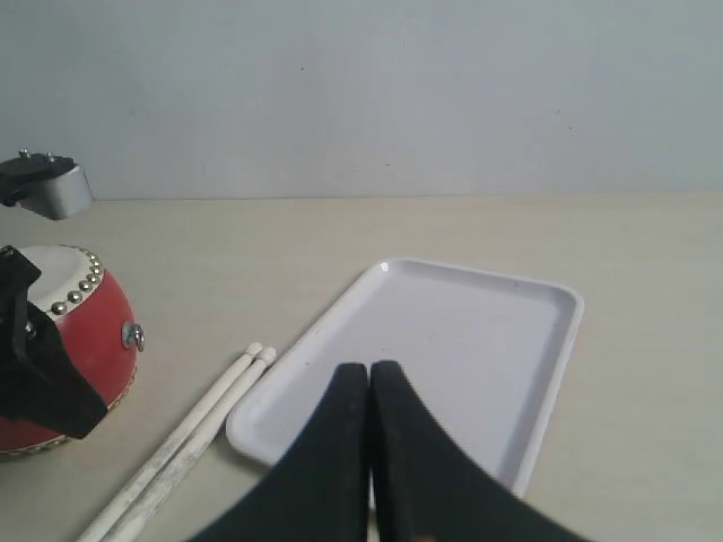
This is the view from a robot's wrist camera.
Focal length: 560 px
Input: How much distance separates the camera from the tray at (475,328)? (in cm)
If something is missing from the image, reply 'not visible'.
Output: I'd say 44.8 cm.
